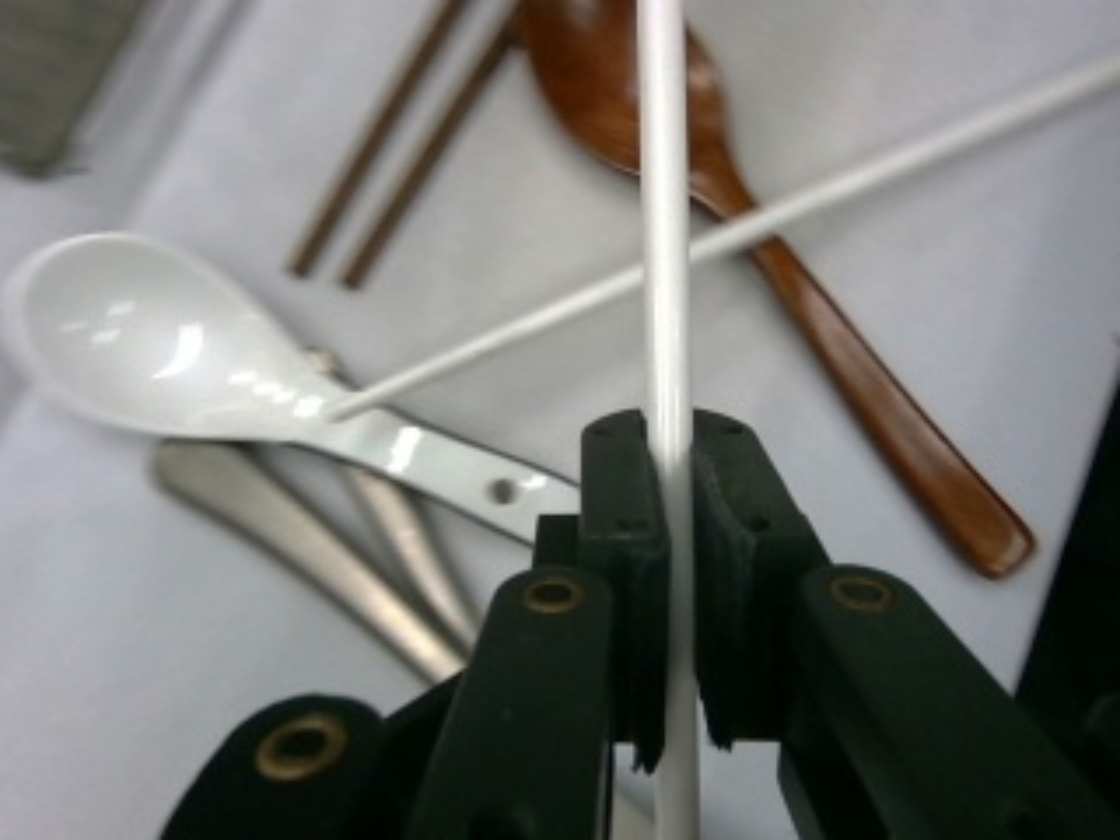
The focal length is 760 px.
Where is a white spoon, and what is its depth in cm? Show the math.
Position in the image: (141, 341)
Endpoints: (4, 290), (512, 459)
Apparent size = √((512 - 4)² + (459 - 290)²) = 535 px
Real size ≈ 11.6 cm
Depth = focal length × real size / apparent size = 760 × 11.6 / 535 = 16.5 cm
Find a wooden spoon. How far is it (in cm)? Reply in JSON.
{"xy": [596, 124], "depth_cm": 18.2}
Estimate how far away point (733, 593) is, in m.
0.078
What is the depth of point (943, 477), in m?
0.172
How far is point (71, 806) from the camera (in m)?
0.167
